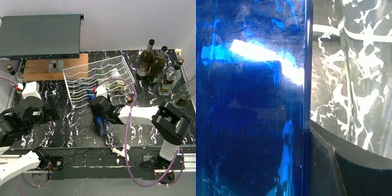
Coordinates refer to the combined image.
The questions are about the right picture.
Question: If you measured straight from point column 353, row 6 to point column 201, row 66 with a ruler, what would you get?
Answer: Around 13.5 cm

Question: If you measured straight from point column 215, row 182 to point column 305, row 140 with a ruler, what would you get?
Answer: Around 4.5 cm

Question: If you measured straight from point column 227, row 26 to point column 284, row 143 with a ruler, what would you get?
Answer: Around 5.7 cm

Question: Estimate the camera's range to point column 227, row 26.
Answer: Around 9.8 cm

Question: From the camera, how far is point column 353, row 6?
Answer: Around 18.6 cm

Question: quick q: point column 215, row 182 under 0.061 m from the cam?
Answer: Nope

